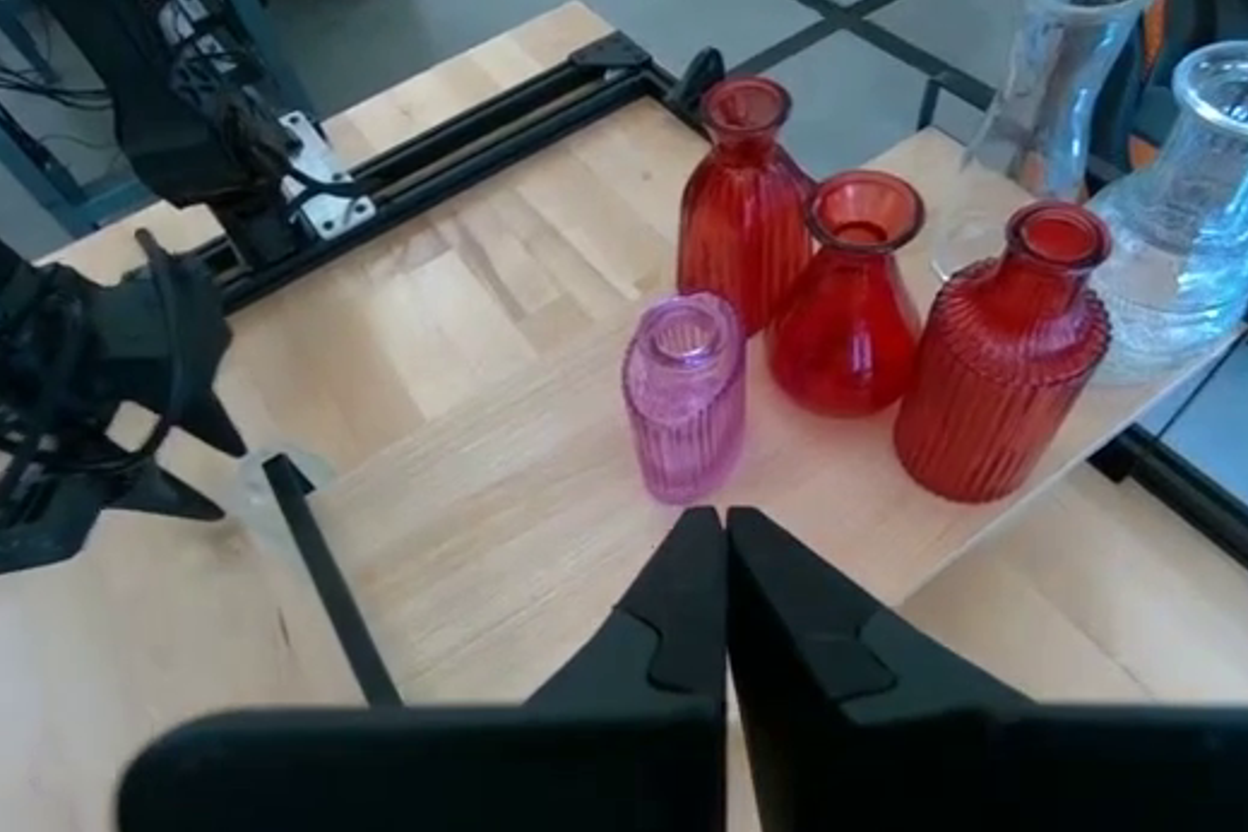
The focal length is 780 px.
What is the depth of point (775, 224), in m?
0.339
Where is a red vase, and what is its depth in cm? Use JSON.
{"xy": [1015, 335], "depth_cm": 25.1}
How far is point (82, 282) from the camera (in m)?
0.351
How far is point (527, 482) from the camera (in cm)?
35.6
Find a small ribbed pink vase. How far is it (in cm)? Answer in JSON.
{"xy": [686, 359], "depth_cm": 29.2}
